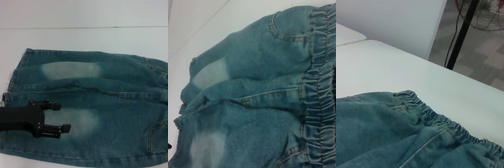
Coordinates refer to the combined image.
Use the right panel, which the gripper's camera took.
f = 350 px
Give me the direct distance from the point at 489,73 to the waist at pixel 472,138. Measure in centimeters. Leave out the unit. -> 271.6
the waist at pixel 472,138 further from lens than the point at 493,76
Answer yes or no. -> no
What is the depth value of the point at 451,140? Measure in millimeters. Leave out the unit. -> 437
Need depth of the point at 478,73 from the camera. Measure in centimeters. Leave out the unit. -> 302.8
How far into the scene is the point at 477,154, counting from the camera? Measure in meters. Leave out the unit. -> 0.413
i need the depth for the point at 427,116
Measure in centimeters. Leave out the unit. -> 48.0
